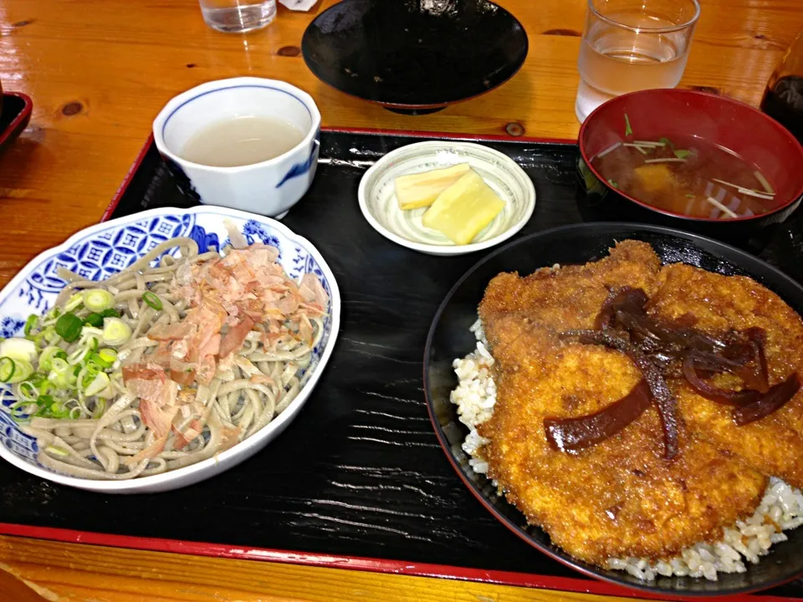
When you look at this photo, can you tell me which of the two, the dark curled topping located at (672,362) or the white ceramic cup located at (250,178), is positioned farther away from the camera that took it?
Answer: That's the white ceramic cup.
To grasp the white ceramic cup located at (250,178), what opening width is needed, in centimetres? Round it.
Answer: 9 centimetres, roughly.
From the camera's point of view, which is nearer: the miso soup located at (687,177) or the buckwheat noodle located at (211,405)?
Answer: The buckwheat noodle is the nearer one.
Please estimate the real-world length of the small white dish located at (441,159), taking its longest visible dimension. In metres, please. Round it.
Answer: My estimate is 0.10 metres.
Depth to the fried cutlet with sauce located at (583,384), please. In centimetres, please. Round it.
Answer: About 37 centimetres.
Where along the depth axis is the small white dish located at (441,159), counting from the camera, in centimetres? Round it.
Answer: Looks like 51 centimetres.
